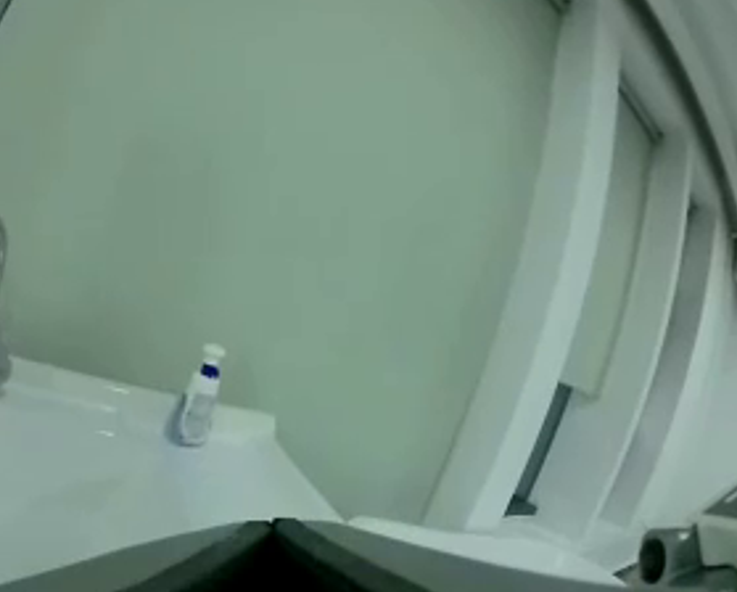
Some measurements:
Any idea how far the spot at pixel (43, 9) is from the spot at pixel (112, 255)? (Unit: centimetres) roughly 51.7 centimetres
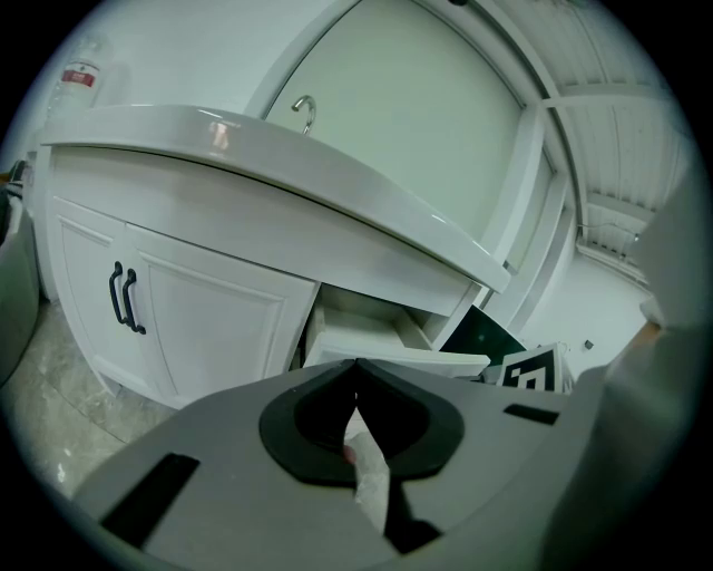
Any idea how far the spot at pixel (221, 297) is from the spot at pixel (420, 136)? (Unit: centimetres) roughly 105.1 centimetres
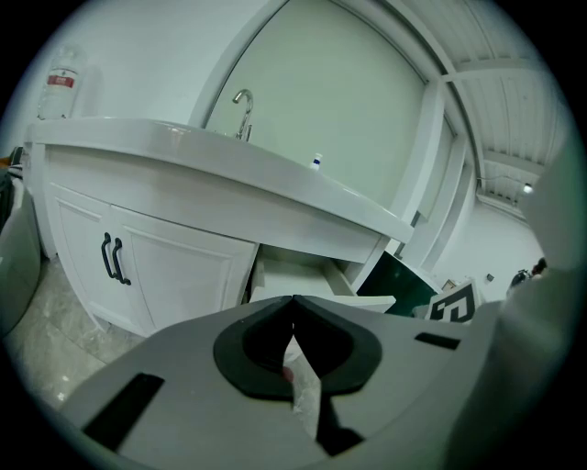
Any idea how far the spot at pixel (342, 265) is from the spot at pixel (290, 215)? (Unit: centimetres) roughly 26.7 centimetres
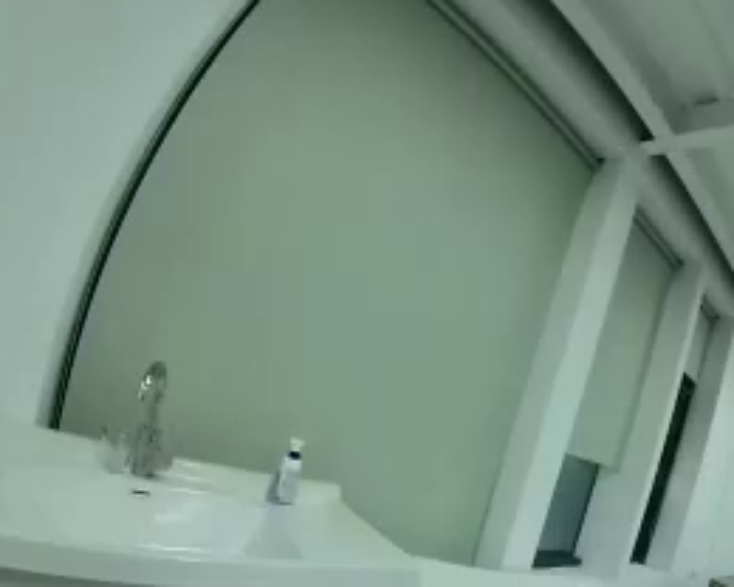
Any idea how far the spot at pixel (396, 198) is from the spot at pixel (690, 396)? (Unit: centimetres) roughly 257.1 centimetres
